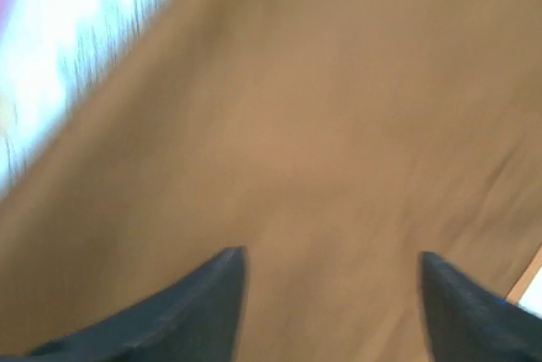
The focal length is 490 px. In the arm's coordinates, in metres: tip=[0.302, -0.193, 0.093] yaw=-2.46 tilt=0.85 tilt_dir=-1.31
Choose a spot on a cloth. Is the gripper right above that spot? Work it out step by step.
Cloth: at (384, 80)
Where the gripper would land: (263, 223)
Offset right in the picture ≈ 0.059 m
Offset up in the picture ≈ 0.064 m
Picture right, in the arm's axes = (cos(yaw), sin(yaw)) = (cos(-2.46), sin(-2.46)) = (-0.777, -0.630)
Picture up, in the arm's axes = (-sin(yaw), cos(yaw)) = (0.630, -0.777)
Move = offset right × picture right + offset up × picture up = 0.059 × (-0.777, -0.630) + 0.064 × (0.630, -0.777) = (-0.006, -0.087) m
Target = tip + move = (0.302, -0.193) + (-0.006, -0.087) = (0.296, -0.280) m
Length of the move = √((-0.006)² + (-0.087)²) = 0.087 m
Lined up (within 0.02 m)? 0.087 ≥ 0.02, so no
